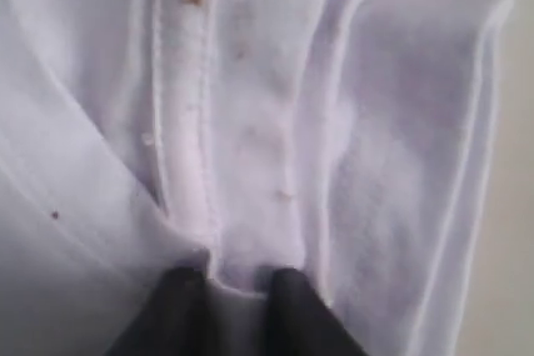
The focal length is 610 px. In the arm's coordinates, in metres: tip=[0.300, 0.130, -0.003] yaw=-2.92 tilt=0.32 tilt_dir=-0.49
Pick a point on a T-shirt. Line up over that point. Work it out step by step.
T-shirt: at (234, 281)
Spot straight below the gripper: (229, 307)
Offset right in the picture ≈ 0.003 m
Offset up in the picture ≈ 0.011 m
Picture right, in the arm's axes = (cos(yaw), sin(yaw)) = (cos(-2.92), sin(-2.92)) = (-0.976, -0.220)
Picture up, in the arm's axes = (-sin(yaw), cos(yaw)) = (0.220, -0.976)
Move = offset right × picture right + offset up × picture up = 0.003 × (-0.976, -0.220) + 0.011 × (0.220, -0.976) = (-0.001, -0.011) m
New position = tip + move = (0.300, 0.130) + (-0.001, -0.011) = (0.299, 0.119) m
Length of the move = √((-0.001)² + (-0.011)²) = 0.011 m
Lined up before moving (within 0.02 m)? 0.011 < 0.02, so yes
